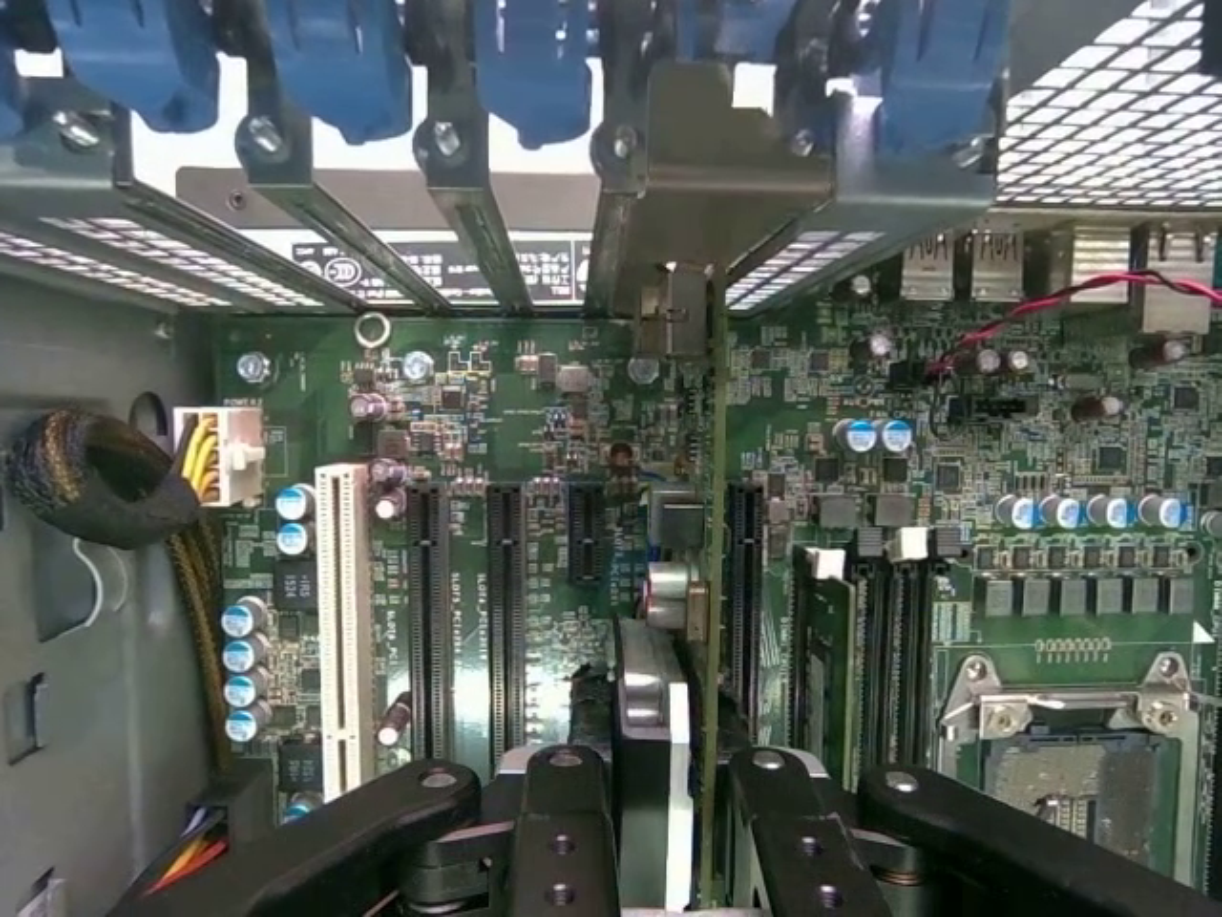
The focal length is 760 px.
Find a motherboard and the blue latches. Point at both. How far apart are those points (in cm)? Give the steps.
Motherboard: at (915, 480), depth ≈ 20.3 cm
Blue latches: at (346, 58), depth ≈ 7.2 cm
Offset across the image ≈ 11.7 cm
Depth offset = 20.3 - 7.2 = 13.1 cm
Distance = √(offset across the image² + depth offset²) = √(11.7² + 13.1²) = 17.6 cm
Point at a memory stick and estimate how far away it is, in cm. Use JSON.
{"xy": [823, 650], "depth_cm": 18.6}
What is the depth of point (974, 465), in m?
0.203
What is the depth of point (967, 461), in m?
0.203
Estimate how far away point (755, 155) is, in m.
0.089
